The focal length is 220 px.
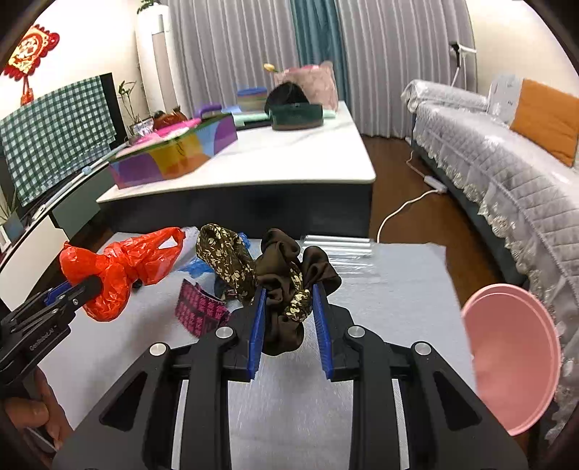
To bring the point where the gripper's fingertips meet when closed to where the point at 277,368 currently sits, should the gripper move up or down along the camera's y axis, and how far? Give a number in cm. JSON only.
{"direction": "down", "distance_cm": 9.1}

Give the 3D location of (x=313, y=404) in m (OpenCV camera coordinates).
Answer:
(0.021, 0.149, 0.156)

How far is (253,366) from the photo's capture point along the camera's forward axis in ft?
0.212

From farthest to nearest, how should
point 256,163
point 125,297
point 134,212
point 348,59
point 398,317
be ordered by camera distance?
point 348,59, point 134,212, point 256,163, point 398,317, point 125,297

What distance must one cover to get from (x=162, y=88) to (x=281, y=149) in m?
1.842

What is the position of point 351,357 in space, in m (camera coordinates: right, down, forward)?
(0.021, 0.041, 0.066)

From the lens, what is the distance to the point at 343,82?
154.8cm

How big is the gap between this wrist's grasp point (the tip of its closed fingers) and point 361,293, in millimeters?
145

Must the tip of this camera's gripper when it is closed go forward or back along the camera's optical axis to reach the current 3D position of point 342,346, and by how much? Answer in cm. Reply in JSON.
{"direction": "back", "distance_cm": 5.8}

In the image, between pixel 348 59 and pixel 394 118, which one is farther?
pixel 394 118

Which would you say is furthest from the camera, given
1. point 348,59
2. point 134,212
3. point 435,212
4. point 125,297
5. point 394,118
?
point 394,118

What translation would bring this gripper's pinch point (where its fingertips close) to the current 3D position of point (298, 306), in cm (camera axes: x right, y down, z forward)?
(0.4, 0.0, -1.6)

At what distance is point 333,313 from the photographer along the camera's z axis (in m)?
0.089

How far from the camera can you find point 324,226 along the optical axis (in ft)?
1.011

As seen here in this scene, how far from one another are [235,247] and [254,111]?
2.357 ft

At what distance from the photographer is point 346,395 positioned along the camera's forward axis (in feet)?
0.519

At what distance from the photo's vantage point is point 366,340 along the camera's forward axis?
0.227ft

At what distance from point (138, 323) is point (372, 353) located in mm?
304

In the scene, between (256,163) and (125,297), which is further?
(256,163)

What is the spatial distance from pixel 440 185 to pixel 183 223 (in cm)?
118.3

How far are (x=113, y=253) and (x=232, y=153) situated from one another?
30.7 centimetres

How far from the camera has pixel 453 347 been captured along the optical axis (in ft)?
0.536

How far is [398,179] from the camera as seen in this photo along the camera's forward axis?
1123 mm

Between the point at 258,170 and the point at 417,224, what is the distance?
29.28 inches

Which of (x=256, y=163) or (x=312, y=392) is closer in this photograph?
(x=312, y=392)

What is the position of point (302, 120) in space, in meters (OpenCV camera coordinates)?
(0.032, -0.290, 0.499)

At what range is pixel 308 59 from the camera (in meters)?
1.454
